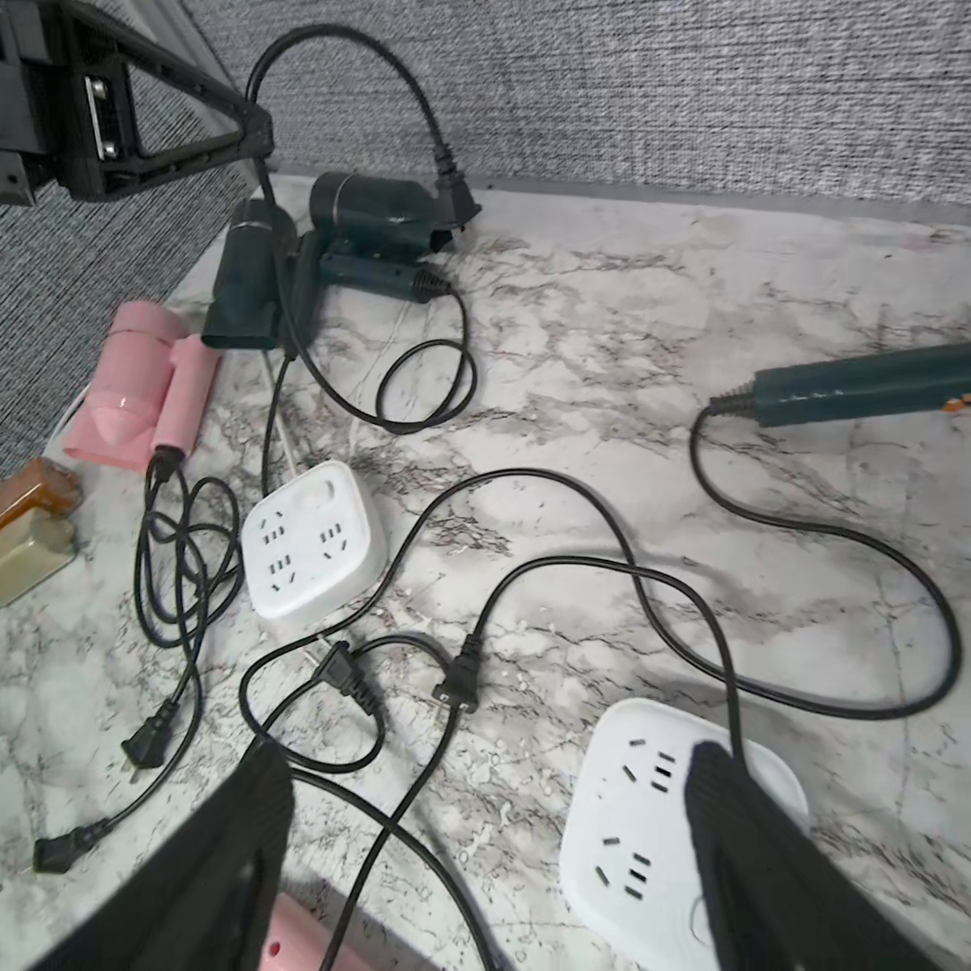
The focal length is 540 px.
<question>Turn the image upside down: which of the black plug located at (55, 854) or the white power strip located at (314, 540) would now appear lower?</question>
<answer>The white power strip</answer>
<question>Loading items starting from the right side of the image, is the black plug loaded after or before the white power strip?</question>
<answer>After</answer>
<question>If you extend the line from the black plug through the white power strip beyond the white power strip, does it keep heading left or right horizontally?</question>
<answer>Right</answer>
